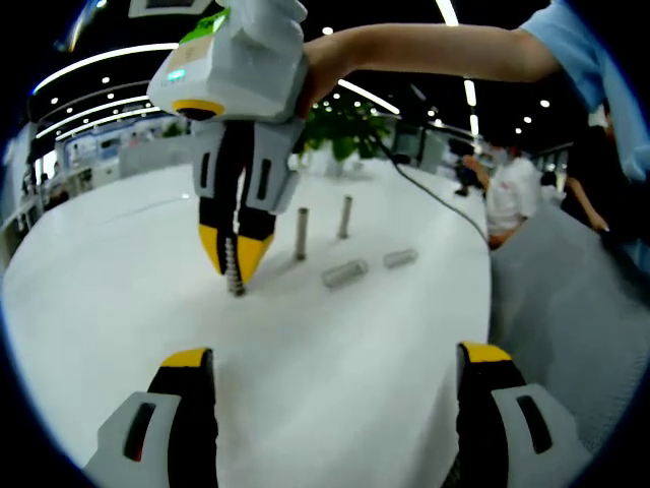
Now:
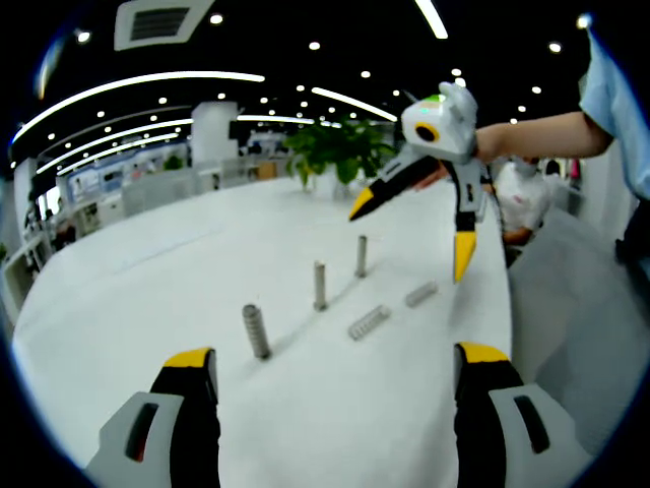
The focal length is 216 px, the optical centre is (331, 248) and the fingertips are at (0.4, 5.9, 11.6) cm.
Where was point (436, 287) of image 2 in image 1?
[416, 255]
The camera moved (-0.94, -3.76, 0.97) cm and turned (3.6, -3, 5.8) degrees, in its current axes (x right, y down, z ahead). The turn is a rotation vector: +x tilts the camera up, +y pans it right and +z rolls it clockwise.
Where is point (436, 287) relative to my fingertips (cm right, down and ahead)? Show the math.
Same point in image 1: (416, 255)
Lens distortion: too large to triangulate
Depth ≈ 25.5 cm
Right of the camera ≈ 13.7 cm
Down from the camera ≈ 5.0 cm
From the fingertips = (right, down, depth) - fingertips = (13.7, 5.0, 25.5) - (0.4, 5.9, 11.6) = (13.3, -0.9, 13.9) cm
If I closed now, would that point be between the fingertips? no
